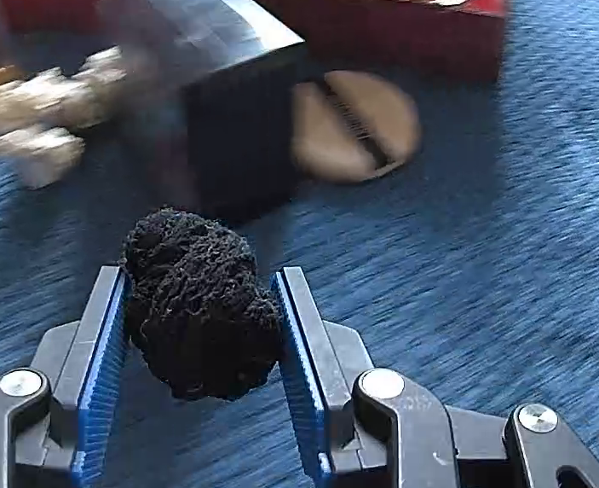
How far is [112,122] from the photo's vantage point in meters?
0.211

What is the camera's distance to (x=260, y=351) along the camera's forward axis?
0.103 metres

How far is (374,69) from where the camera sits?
0.229 metres

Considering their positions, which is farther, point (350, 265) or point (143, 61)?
point (350, 265)

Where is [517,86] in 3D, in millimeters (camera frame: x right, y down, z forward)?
(106, -68, 227)

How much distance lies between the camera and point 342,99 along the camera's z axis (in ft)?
0.678

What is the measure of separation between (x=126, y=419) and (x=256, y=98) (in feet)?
0.329

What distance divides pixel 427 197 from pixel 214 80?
95 mm

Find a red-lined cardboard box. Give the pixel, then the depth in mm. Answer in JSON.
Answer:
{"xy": [457, 32], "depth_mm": 200}

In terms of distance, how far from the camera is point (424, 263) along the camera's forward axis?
0.176m

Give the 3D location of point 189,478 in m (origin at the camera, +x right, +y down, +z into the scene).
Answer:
(-0.027, 0.066, 0.134)

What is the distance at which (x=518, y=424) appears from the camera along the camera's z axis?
76 millimetres

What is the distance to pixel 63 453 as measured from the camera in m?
0.070

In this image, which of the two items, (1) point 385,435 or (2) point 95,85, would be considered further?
(2) point 95,85

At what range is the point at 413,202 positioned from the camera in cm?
19.0

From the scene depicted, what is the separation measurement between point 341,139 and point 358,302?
6.4cm

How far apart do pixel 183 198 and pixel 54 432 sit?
4.11 inches

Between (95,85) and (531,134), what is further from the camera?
(531,134)

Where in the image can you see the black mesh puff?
[198,314]
